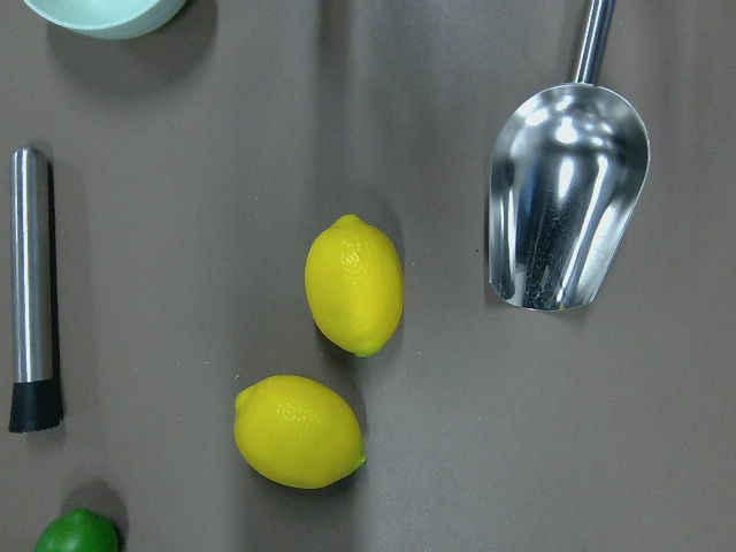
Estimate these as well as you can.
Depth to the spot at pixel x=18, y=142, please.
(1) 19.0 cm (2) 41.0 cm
2
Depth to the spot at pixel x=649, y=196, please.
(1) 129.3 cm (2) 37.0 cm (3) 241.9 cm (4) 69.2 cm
2
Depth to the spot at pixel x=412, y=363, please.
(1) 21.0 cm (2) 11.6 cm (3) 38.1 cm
3
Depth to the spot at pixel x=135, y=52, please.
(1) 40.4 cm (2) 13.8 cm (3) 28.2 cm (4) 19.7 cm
1
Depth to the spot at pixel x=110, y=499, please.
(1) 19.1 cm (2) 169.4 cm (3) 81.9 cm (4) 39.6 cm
4
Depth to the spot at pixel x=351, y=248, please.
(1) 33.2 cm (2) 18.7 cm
1
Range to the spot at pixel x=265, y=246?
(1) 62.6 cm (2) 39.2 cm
2
